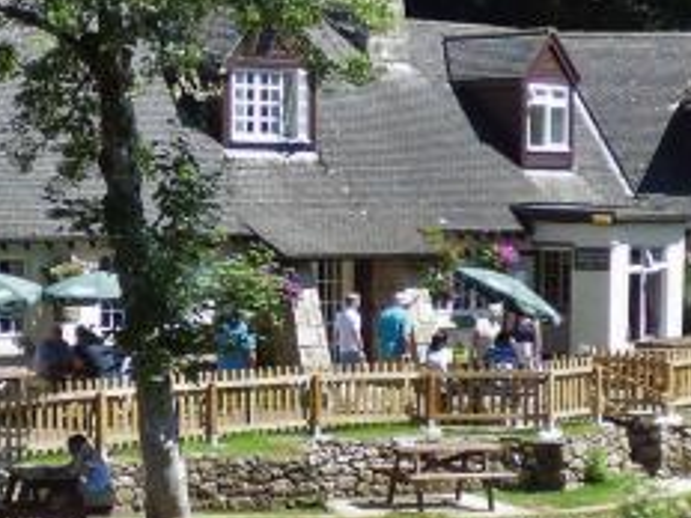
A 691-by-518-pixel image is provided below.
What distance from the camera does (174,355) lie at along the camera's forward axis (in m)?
21.1

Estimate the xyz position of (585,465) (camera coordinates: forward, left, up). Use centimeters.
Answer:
(2596, -303, -264)

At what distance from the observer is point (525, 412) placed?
26.5 meters

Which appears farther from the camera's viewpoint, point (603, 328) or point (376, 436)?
point (603, 328)

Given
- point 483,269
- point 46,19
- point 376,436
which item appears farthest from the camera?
point 483,269

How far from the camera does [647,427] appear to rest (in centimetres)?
2719

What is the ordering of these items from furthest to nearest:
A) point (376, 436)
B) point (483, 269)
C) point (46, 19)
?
point (483, 269) → point (376, 436) → point (46, 19)

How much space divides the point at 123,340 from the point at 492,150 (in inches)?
580

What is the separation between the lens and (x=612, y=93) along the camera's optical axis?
37.3m

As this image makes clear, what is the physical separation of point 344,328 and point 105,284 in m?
3.84

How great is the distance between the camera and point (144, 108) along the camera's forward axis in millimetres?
31291

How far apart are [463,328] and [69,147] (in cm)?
1145

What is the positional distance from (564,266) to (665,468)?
6.91 m

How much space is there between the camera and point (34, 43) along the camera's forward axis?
1190 inches

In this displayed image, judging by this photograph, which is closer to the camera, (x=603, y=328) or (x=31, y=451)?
(x=31, y=451)

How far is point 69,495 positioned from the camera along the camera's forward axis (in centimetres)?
2142

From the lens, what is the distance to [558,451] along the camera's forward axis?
25.5 m

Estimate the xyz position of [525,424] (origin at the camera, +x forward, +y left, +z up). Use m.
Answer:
(26.59, -2.34, -2.16)

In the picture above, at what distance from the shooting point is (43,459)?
23244 mm

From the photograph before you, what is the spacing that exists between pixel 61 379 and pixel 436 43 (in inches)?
551

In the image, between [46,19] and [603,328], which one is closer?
[46,19]

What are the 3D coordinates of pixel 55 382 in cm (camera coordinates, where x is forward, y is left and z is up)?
(2407, 352, -150)

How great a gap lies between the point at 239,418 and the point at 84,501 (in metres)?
3.52
